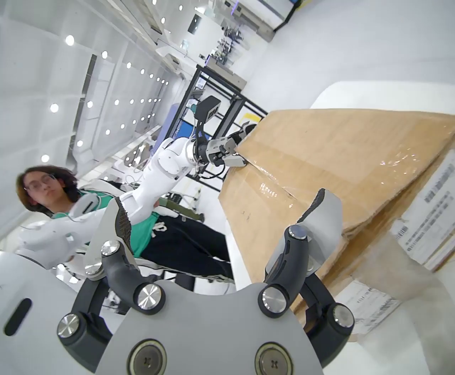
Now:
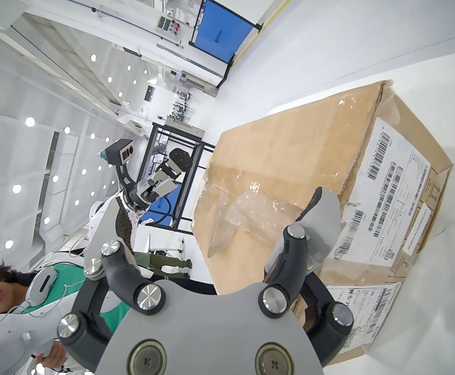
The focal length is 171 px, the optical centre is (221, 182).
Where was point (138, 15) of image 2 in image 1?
out of view
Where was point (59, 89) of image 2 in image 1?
[101, 7]
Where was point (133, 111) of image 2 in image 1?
[173, 43]
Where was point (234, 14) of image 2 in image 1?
out of view
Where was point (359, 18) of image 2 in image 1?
out of view
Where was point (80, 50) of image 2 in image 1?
out of view
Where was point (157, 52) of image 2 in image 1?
out of view
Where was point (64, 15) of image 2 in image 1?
out of view
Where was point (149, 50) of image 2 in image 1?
out of view
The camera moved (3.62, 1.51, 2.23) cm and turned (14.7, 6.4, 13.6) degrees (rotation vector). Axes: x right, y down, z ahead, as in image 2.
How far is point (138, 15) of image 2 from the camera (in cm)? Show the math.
Same point in image 1: out of view, so can't triangulate
Estimated depth ~ 246.1 cm
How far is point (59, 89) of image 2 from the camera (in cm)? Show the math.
Same point in image 1: (101, 7)
Lens distortion: too large to triangulate
Estimated depth ~ 299.3 cm
